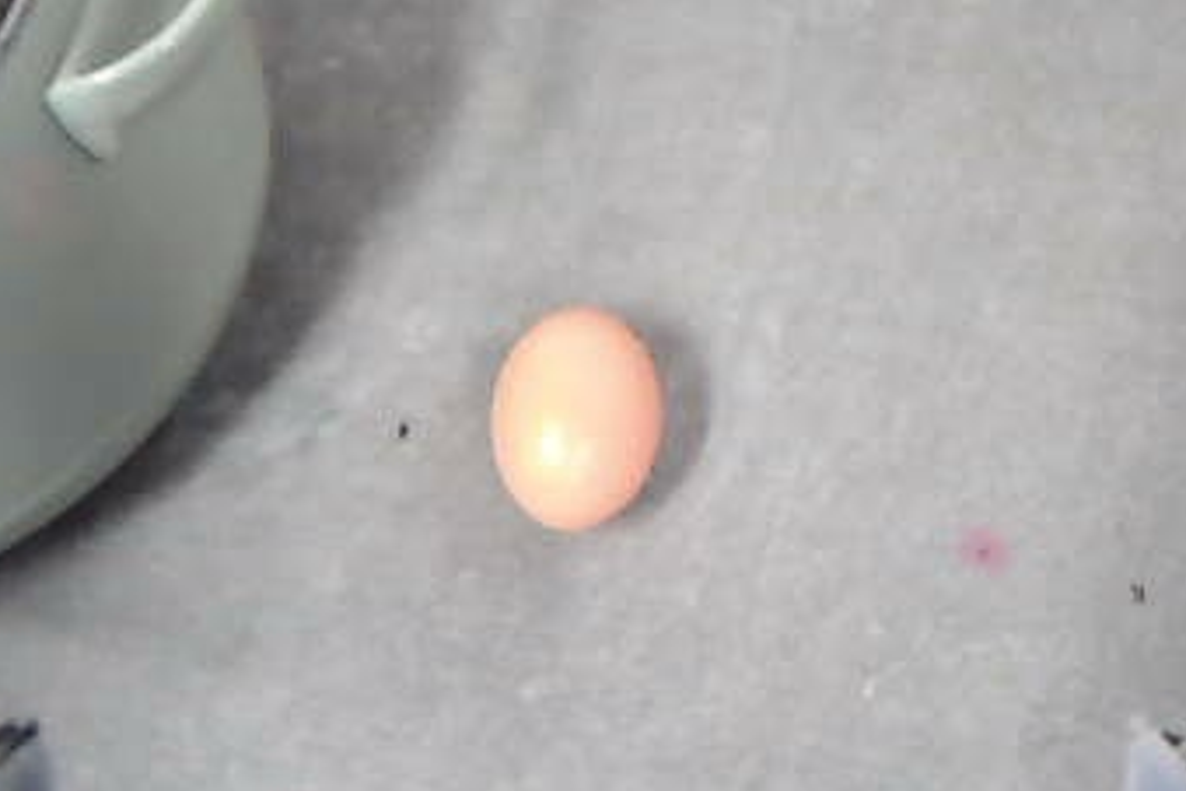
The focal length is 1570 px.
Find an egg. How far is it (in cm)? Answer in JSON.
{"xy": [579, 421], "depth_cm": 37.7}
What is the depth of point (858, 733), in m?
0.371
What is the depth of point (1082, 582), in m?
0.375
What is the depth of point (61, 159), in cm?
34.6
